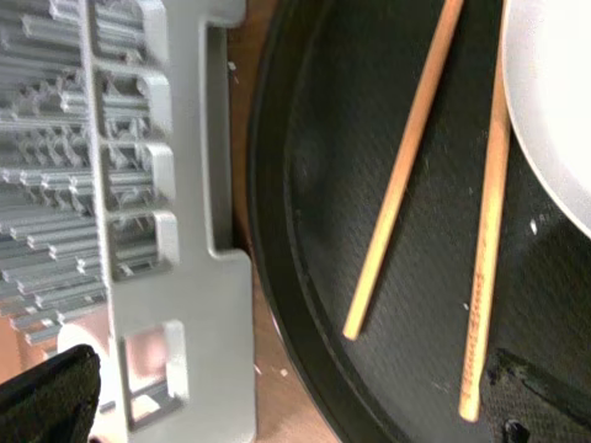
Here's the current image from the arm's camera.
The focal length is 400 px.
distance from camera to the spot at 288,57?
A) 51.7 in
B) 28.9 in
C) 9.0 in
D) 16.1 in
C
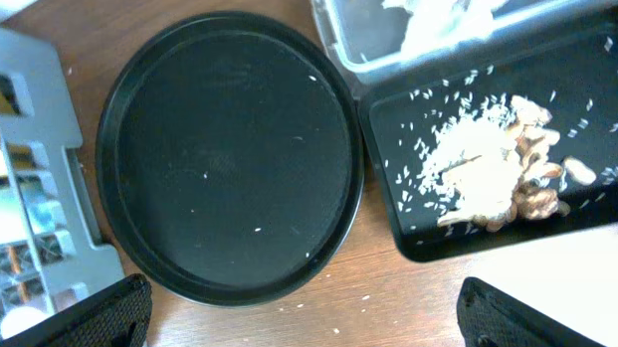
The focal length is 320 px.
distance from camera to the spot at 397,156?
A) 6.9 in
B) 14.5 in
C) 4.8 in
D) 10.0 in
B
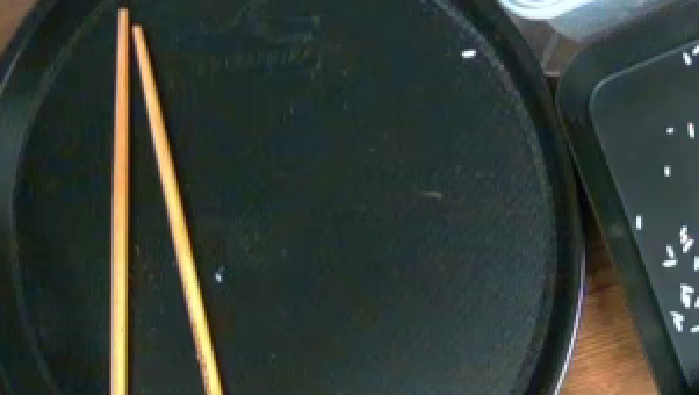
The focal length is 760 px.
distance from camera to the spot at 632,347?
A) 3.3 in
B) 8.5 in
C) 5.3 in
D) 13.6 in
D
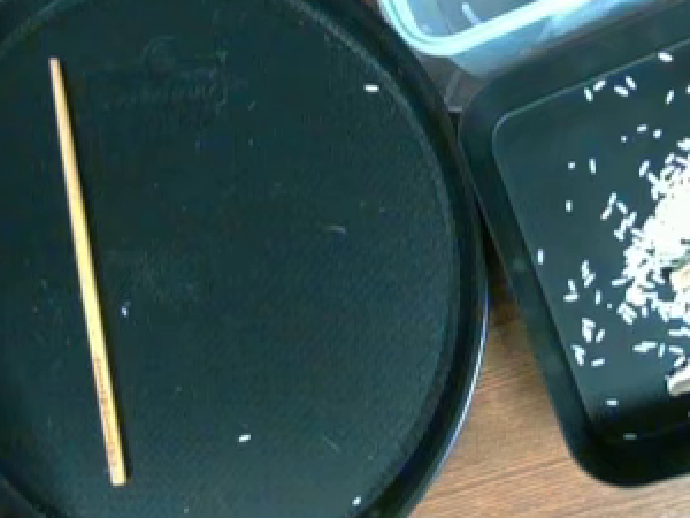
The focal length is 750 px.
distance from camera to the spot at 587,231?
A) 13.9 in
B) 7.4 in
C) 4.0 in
A
